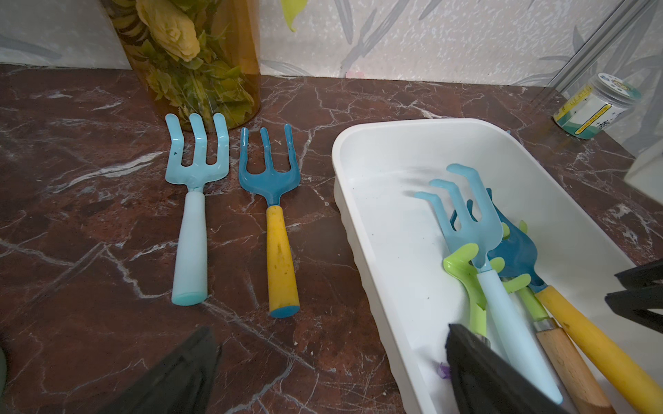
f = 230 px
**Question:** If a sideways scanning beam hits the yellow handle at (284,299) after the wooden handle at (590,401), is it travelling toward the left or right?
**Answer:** Left

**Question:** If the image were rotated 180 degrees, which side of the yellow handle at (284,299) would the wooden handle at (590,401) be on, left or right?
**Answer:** Left

